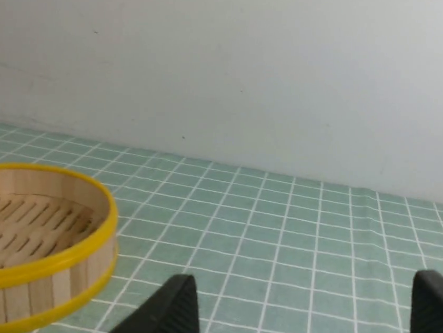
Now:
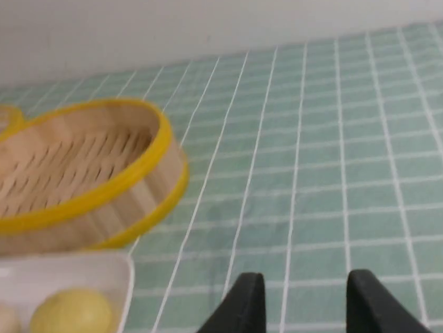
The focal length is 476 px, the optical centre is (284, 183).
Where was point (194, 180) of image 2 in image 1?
[116, 279]
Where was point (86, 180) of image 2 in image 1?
[9, 248]
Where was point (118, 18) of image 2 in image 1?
[102, 92]
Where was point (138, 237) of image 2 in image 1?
[37, 328]
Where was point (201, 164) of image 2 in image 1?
[129, 262]
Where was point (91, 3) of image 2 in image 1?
[81, 72]
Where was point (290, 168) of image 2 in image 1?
[214, 294]
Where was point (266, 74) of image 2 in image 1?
[222, 190]
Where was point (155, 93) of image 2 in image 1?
[111, 172]
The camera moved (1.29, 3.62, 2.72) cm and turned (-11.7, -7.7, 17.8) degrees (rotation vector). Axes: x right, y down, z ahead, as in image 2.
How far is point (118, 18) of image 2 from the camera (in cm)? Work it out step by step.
Same point in image 1: (102, 92)
Lens distortion: small
Without the rotation = (102, 92) rotated by (11.7, 7.7, -17.8) degrees = (131, 46)
Parallax in y = 46 - 18 = 28 px
Pixels from centre = 46 - 183 = -137 px
Depth = (focal length * move down - pixels from centre * move ahead) / parallax = (476 * 3.62 - (-137) * 2.72) / 28 = (1723.12 - (-372.64)) / 28 = 2095.76 / 28 = 74.8 cm
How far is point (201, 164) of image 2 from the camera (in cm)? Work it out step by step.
Same point in image 1: (129, 262)
Lens distortion: small
Without the rotation = (129, 262) rotated by (11.7, 7.7, -17.8) degrees = (214, 196)
Parallax in y = 196 - 164 = 32 px
Pixels from centre = 196 - 183 = 13 px
Depth = (focal length * move down - pixels from centre * move ahead) / parallax = (476 * 3.62 - 13 * 2.72) / 32 = (1723.12 - 35.36) / 32 = 1687.76 / 32 = 52.7 cm
